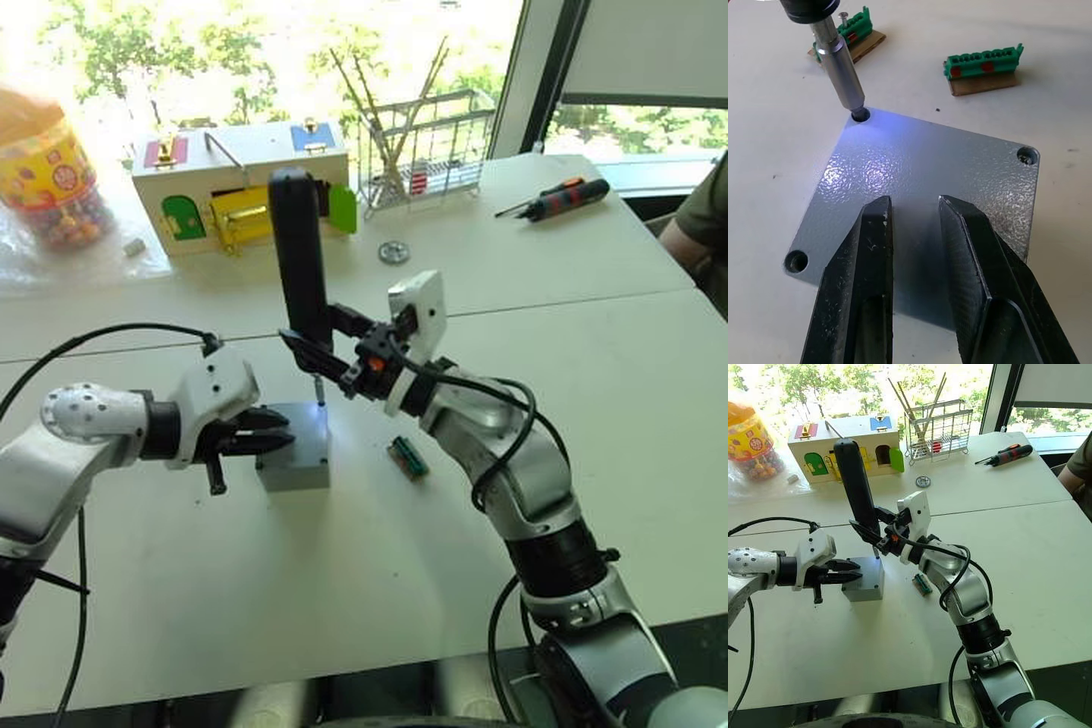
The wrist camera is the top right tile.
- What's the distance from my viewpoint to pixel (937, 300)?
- 9.2 cm.
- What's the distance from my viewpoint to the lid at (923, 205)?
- 10.6 cm.
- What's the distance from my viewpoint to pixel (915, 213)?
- 10.5 cm.
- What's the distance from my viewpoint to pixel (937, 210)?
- 10.6 cm.
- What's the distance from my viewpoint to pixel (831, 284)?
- 6.4 cm.
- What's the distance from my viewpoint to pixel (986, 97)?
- 20.0 cm.
